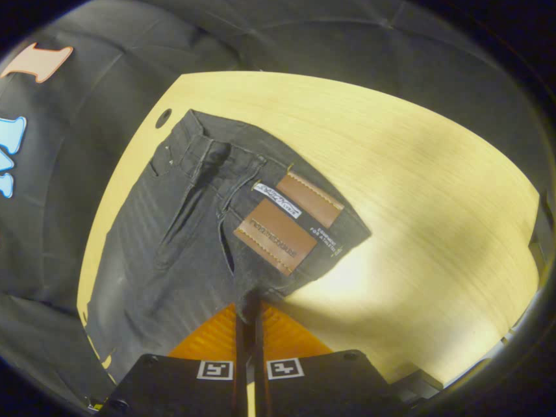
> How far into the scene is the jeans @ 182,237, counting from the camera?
0.196 meters.
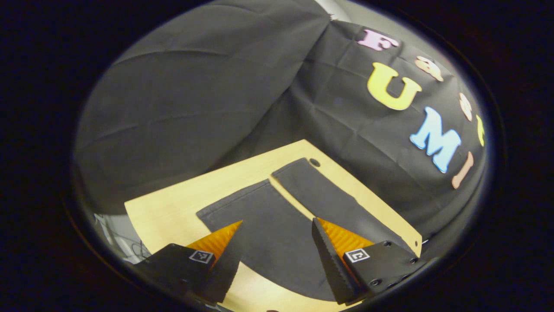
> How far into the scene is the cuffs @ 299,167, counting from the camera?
0.499 meters.
